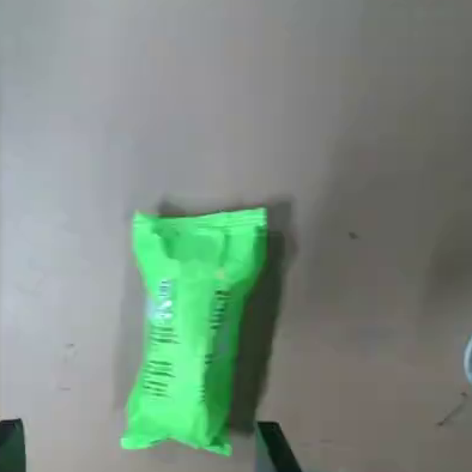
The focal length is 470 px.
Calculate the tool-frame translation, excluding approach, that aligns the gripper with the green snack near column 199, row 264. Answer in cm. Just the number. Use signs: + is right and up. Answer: 2.1, 5.2
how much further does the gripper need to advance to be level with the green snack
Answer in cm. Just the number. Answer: 4.6
